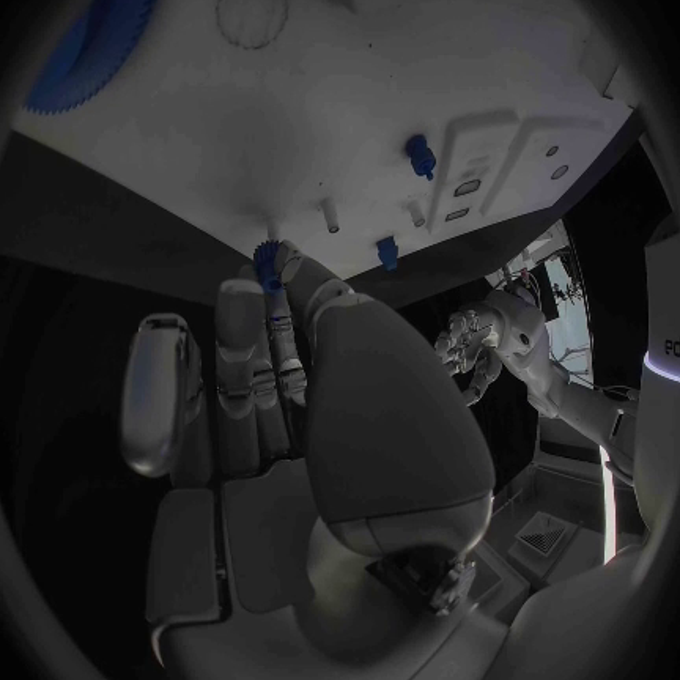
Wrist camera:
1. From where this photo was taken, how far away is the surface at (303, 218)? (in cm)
approximately 14.1 centimetres
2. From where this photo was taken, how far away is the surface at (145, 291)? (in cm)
approximately 14.0 centimetres
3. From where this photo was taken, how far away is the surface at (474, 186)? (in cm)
approximately 13.6 centimetres
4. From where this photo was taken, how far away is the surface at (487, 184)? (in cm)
approximately 14.0 centimetres
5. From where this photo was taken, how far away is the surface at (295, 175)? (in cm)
approximately 10.3 centimetres
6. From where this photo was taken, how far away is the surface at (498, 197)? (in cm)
approximately 15.4 centimetres
